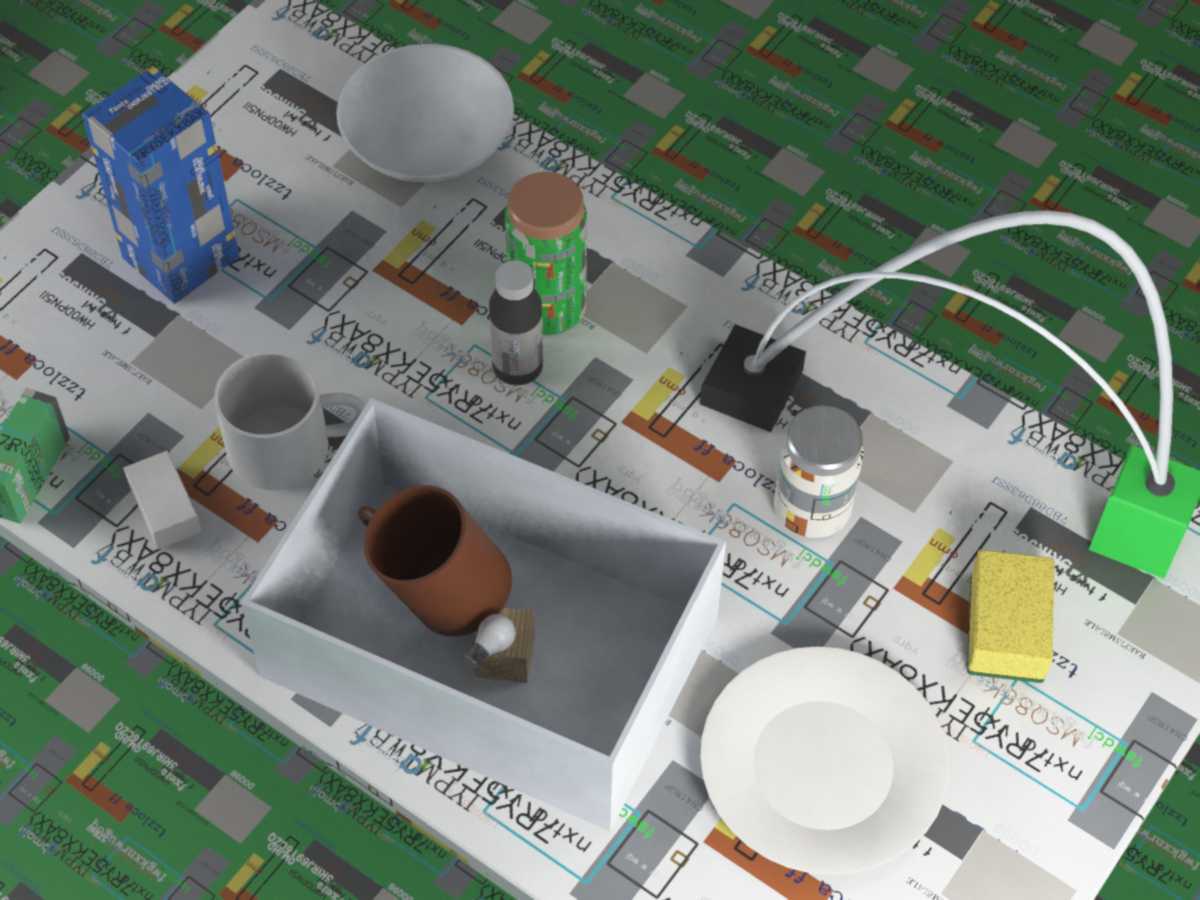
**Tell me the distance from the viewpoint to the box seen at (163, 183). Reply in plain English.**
Around 1.80 m.

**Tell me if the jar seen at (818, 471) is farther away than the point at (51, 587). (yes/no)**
no

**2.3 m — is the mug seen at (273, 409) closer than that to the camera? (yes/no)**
yes

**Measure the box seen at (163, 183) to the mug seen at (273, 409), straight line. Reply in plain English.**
roughly 0.21 m

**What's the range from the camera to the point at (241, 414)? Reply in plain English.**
The point at (241, 414) sits about 1.84 m away.

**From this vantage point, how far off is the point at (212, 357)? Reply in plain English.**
That's 1.89 m.

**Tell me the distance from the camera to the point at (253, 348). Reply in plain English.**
Looks like 1.89 m.

